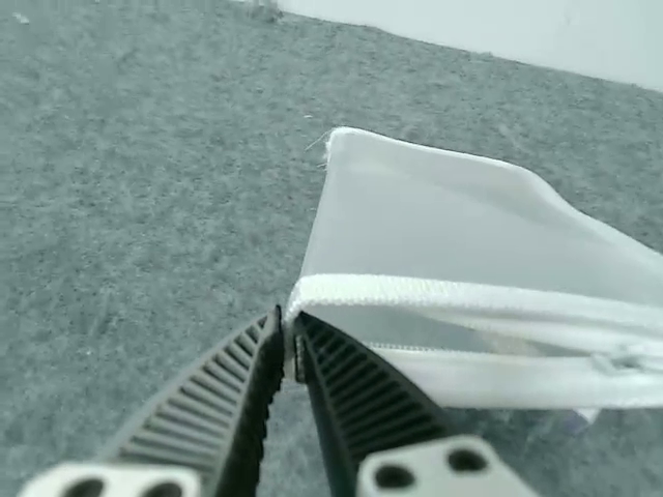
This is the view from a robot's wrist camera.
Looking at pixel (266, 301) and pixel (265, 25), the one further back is pixel (265, 25).
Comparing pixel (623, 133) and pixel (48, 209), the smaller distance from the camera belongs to pixel (48, 209).
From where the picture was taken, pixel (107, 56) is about 358 mm away.
